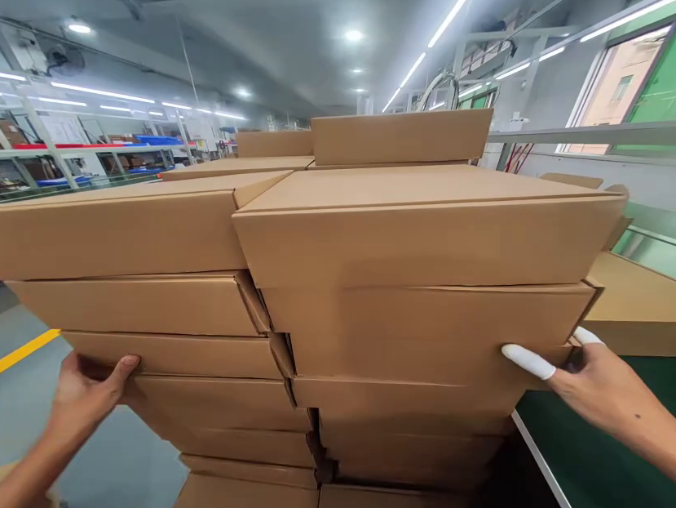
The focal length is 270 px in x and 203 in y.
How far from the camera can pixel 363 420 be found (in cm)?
43.2

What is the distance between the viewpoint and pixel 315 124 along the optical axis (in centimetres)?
45.2

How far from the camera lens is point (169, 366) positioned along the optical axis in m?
0.369

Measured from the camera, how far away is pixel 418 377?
353mm

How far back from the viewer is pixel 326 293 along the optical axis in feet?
0.910

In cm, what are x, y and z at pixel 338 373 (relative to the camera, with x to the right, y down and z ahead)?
(-0.1, 20.8, 36.5)

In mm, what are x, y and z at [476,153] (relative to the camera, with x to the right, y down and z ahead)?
(245, -237, 480)

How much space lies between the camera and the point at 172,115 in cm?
341.8

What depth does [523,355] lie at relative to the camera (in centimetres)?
28.5

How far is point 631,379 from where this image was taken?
0.840ft

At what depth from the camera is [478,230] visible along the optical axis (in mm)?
216

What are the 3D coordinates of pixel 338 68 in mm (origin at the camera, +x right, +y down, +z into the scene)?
(2, -7095, 7588)
